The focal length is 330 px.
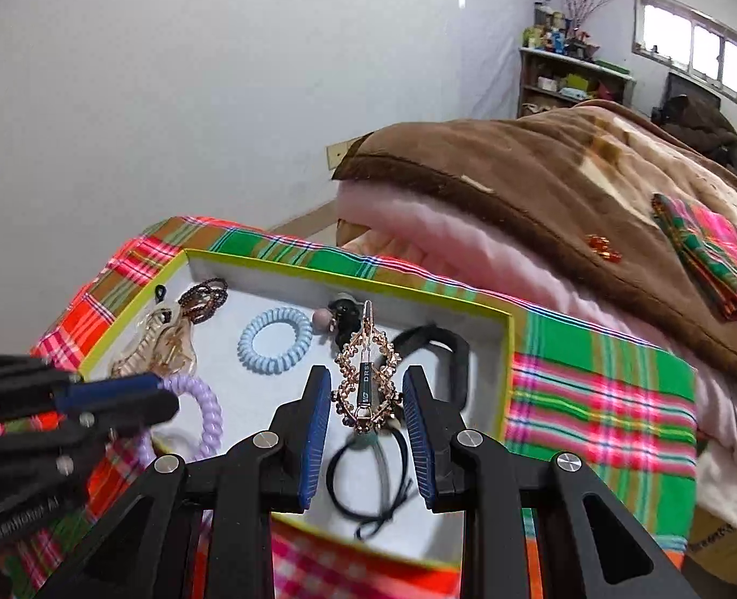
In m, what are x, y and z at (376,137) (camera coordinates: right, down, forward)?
(0.012, -0.236, 0.445)

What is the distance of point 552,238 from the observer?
313mm

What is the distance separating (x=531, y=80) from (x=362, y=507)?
2.305m

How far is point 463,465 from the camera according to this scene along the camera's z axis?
7.3 cm

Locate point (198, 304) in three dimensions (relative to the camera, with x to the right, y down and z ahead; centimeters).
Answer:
(-14.0, 0.4, 24.8)

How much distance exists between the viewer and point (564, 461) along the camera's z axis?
0.065 m

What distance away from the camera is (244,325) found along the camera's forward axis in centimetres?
24.2

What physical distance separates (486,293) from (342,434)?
151 millimetres

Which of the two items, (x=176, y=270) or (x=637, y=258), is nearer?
(x=176, y=270)

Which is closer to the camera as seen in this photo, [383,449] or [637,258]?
[383,449]

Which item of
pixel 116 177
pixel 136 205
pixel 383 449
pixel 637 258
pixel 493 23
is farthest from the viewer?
pixel 493 23

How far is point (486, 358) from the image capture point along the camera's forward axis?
0.201m

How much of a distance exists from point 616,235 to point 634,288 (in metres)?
0.122

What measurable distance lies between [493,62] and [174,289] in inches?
73.95

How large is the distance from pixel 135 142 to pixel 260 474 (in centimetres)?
91.9

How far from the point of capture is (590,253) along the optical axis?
312mm

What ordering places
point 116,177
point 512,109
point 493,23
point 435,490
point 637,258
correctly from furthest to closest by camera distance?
1. point 512,109
2. point 493,23
3. point 116,177
4. point 637,258
5. point 435,490

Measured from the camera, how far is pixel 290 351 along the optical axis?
0.213 metres

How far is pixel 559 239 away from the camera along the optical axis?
31.5 centimetres

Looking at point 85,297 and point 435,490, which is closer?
point 435,490

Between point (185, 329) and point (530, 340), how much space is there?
0.804ft

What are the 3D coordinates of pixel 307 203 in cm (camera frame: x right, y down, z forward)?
(-21.7, -34.0, 113.2)

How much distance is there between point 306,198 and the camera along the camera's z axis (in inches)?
44.00
